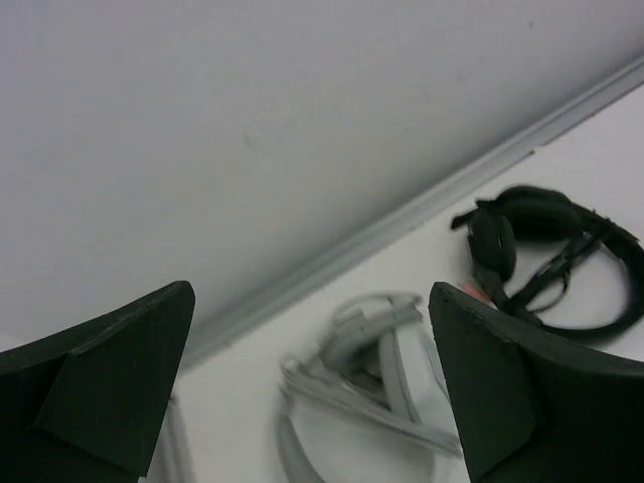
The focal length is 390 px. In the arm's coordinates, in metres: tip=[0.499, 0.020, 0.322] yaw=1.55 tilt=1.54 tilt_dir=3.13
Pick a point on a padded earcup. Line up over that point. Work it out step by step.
Padded earcup: pixel (541, 215)
Spot straight below the gripper: (407, 435)
Error right in the image ≈ 0.172 m
Error up in the image ≈ 0.206 m
Image right, in the arm's axes = (cos(yaw), sin(yaw)) = (cos(1.55), sin(1.55)) = (0.021, 1.000)
Image up, in the arm's axes = (-sin(yaw), cos(yaw)) = (-1.000, 0.021)
Move = error right * image right + error up * image up = 0.172 * (0.021, 1.000) + 0.206 * (-1.000, 0.021) = (-0.202, 0.176) m
Target = tip + move = (0.499, 0.020) + (-0.202, 0.176) = (0.297, 0.196) m
Distance to move = sqrt((-0.202)^2 + 0.176^2) = 0.268 m
Lined up before moving (within 0.02 m)? 0.268 >= 0.02, so no
